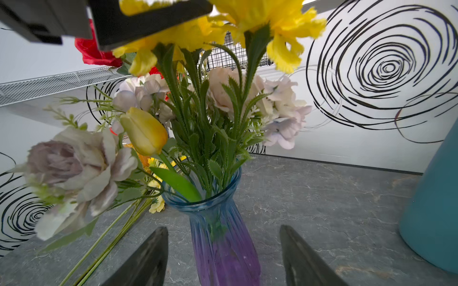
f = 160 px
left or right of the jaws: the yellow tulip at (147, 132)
Left for the yellow tulip at (147, 132).
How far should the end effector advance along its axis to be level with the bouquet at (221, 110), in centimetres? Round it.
I'd say 9 centimetres.
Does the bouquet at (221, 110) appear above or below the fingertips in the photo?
In the photo, the bouquet at (221, 110) is above the fingertips.
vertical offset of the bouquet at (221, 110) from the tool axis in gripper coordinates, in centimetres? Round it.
Go 5 centimetres up.
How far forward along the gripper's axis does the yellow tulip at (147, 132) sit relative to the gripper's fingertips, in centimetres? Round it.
About 7 centimetres.
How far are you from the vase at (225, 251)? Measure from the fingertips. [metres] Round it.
0.14 metres from the fingertips.
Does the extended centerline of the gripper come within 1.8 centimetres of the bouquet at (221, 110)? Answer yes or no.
no
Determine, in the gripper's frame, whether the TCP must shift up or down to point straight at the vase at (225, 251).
It's down in the gripper's frame.
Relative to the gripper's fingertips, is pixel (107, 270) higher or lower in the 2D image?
In the 2D image, pixel (107, 270) appears lower than the gripper's fingertips.
